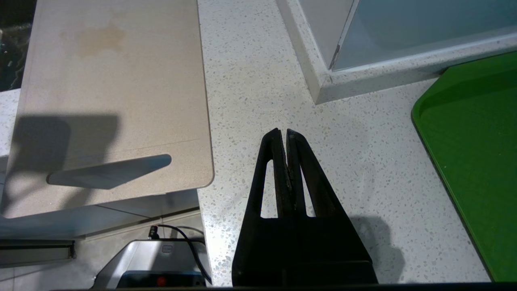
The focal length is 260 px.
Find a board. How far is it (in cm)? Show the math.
Pixel: (108, 92)
Endpoints: (17, 110), (205, 91)
Size in pixels = sqrt((205 - 17)^2 + (110 - 91)^2) = 189 px
Physical size: about 27.0 cm
Distance = focal length * physical size / size in pixels = 260 * 27.0 / 189 = 37.1 cm
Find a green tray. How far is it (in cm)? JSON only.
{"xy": [473, 154], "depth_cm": 34.9}
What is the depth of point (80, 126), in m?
0.366
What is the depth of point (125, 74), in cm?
39.1
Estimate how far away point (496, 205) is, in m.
0.323
